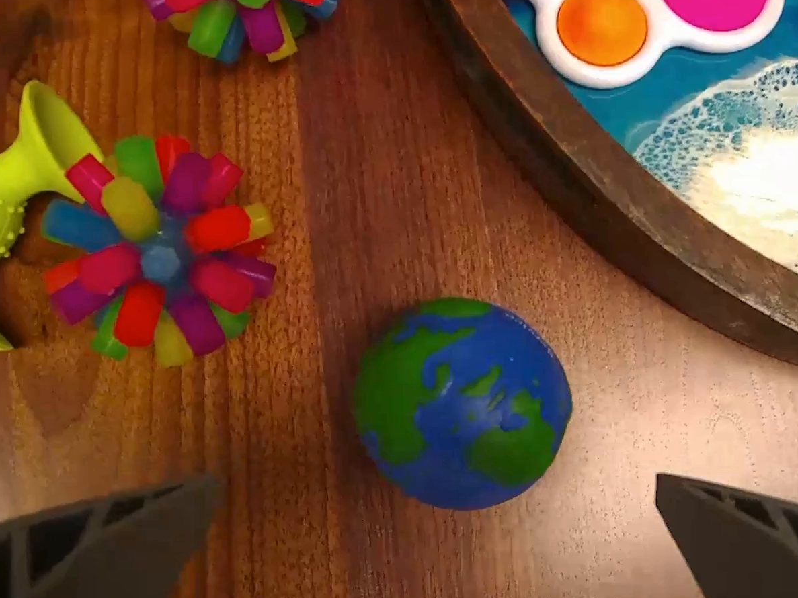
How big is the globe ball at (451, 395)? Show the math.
Physical span ≈ 6.2 cm
Edges: (384, 328), (537, 481)
Span in the image = √((537 - 384)² + (481 - 328)²) = 216 px
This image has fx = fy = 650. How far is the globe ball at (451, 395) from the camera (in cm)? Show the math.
Depth = focal length × physical span / span in the image = 650 × 6.2 / 216 = 18.7 cm
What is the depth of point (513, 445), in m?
0.17
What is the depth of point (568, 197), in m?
0.22
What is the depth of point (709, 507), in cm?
9.6
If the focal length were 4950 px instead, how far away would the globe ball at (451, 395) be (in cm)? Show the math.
Depth = focal length × physical span / span in the image = 4950 × 6.2 / 216 = 142.1 cm
